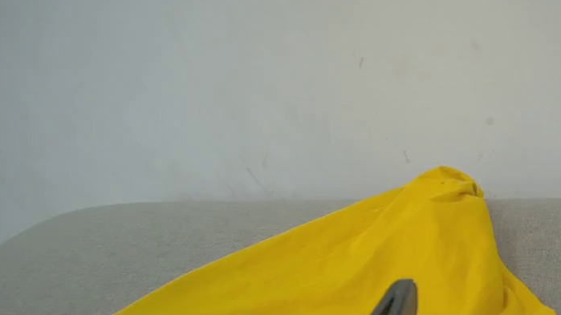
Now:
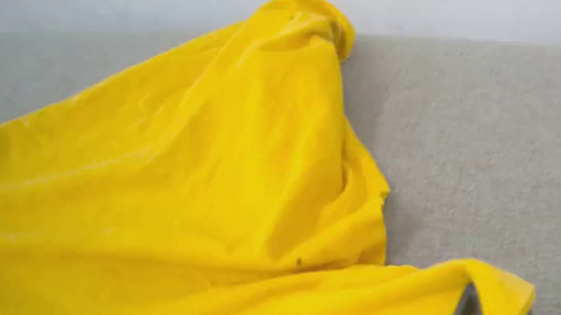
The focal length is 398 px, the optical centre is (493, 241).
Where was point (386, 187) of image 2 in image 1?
[540, 303]
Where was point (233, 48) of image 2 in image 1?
[404, 204]
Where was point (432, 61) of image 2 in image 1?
[544, 211]
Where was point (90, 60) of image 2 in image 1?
[264, 219]
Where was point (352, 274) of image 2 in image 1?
out of view
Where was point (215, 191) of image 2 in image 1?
hidden
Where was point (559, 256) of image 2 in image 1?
out of view
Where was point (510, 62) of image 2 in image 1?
out of view
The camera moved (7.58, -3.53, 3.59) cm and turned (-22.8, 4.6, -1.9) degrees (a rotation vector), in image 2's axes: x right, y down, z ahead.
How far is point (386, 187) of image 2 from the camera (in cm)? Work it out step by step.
Same point in image 1: (540, 303)
Lens distortion: small
Without the rotation = (540, 303) rotated by (22.8, -4.6, 1.9) degrees = (509, 143)
Parallax in x = 509 - 386 = 123 px
Pixels from centre = 509 - 493 = 16 px
Depth = (focal length * move right - pixels from centre * move ahead) / parallax = (398 * 7.58 - 16 * 3.59) / 123 = (3016.84 - 57.44) / 123 = 2959.4 / 123 = 24.1 cm
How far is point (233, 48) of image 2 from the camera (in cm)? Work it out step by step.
Same point in image 1: (404, 204)
Lens distortion: too large to triangulate
Estimated depth ~ 26.7 cm
